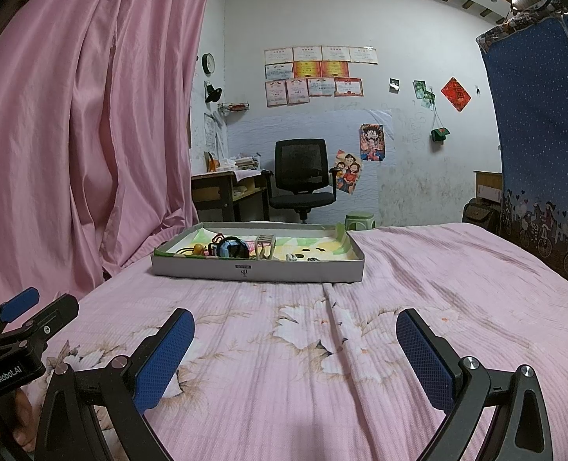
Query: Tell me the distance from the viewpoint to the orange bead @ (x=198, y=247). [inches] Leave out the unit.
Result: 16.8
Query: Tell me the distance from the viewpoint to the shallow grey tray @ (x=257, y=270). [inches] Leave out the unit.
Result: 13.2
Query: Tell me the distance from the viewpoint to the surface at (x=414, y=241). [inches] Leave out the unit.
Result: 20.3
